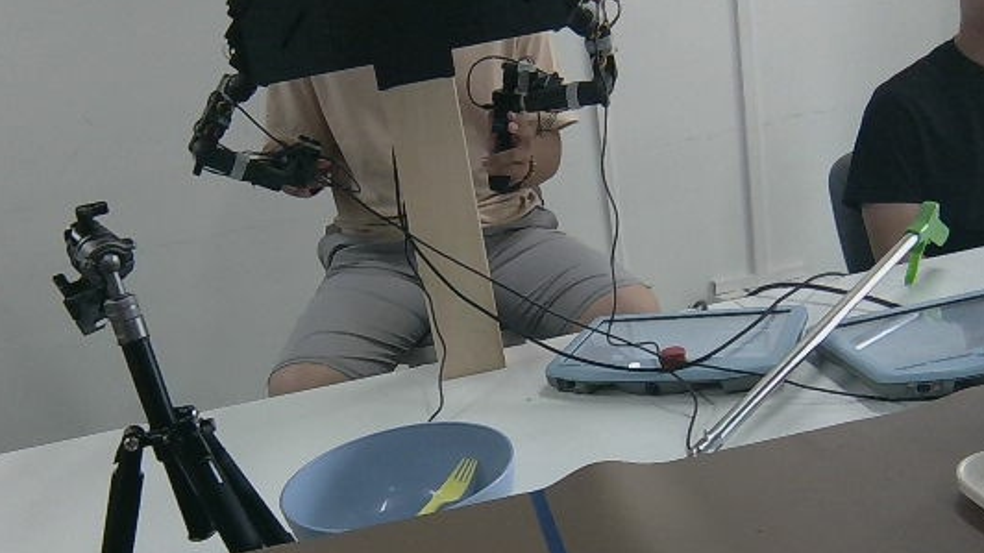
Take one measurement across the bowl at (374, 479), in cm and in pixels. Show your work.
True size ≈ 19.5 cm
Edge pixels: (281, 501), (511, 447)
Size in the image = √((511 - 281)² + (501 - 447)²) = 236 px
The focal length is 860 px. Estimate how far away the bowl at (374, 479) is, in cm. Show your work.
Depth = focal length · true size / size in the image = 860 · 19.5 / 236 = 71.1 cm
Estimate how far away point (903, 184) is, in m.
1.533
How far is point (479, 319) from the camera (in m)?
1.173
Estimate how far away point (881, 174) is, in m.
1.547
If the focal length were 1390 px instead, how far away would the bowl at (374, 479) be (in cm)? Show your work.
Depth = focal length · true size / size in the image = 1390 · 19.5 / 236 = 114.9 cm
